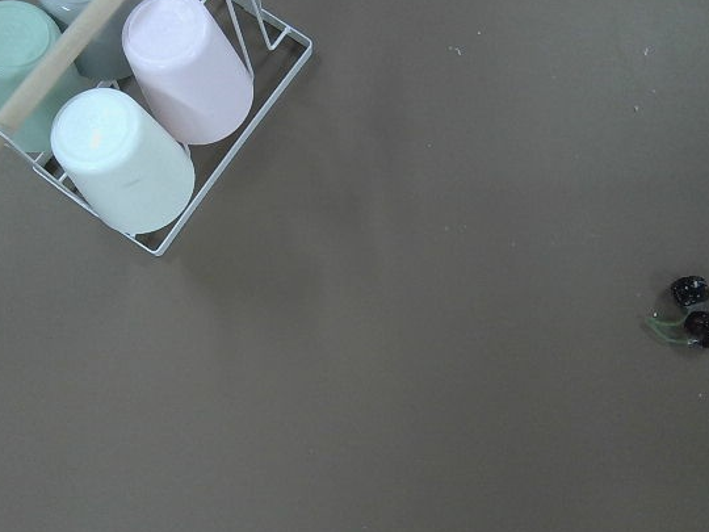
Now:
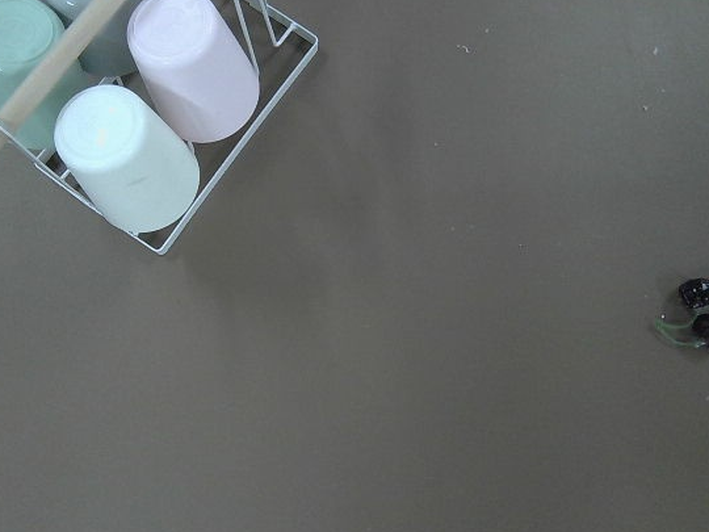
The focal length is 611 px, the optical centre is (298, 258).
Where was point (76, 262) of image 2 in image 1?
[74, 263]
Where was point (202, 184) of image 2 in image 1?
[198, 186]
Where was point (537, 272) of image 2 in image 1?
[530, 271]
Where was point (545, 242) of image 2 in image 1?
[538, 241]
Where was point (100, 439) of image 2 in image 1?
[98, 439]
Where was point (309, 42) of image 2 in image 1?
[303, 45]
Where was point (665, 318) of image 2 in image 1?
[657, 316]
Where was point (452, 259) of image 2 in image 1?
[446, 259]
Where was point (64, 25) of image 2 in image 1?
[61, 30]
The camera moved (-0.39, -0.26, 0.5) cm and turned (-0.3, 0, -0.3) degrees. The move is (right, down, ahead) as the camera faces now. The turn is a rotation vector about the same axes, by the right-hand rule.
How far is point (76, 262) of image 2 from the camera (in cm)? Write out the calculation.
Match in image 1: (74, 263)
Lens distortion: small
Without the rotation = (74, 263) rotated by (0.3, 0, 0.3) degrees = (74, 259)
Parallax in y = 259 - 262 = -3 px, too small to triangulate
Depth ≈ 49.6 cm
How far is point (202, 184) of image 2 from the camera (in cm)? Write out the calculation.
Match in image 1: (198, 186)
Lens distortion: small
Without the rotation = (198, 186) rotated by (0.3, 0, 0.3) degrees = (198, 182)
Parallax in x = 198 - 202 = -4 px, too small to triangulate
Depth ≈ 50.7 cm
